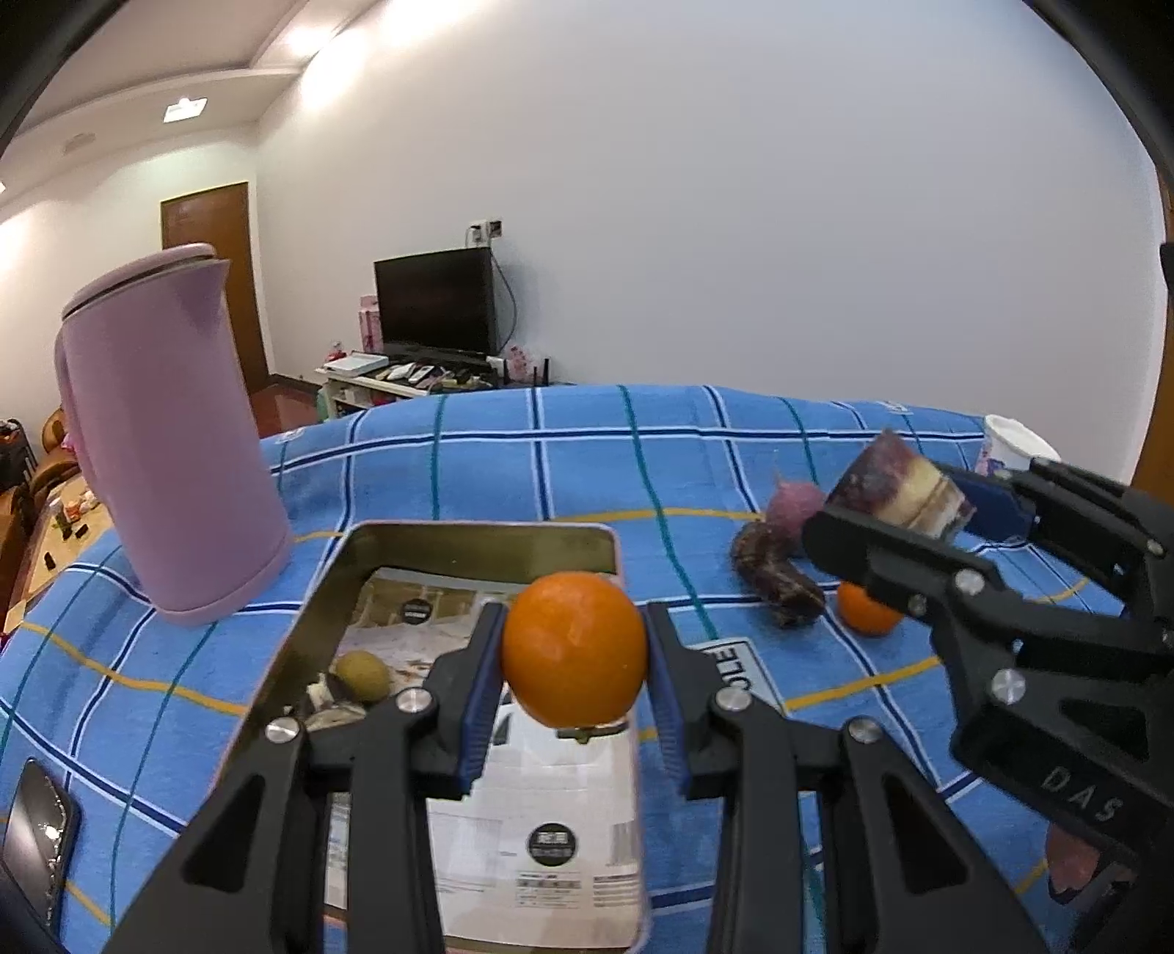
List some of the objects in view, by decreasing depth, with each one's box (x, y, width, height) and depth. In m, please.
1. black television: [374, 247, 122, 108], 1.673 m
2. dark brown root vegetable: [731, 521, 94, 106], 0.215 m
3. small green fruit: [334, 650, 57, 54], 0.176 m

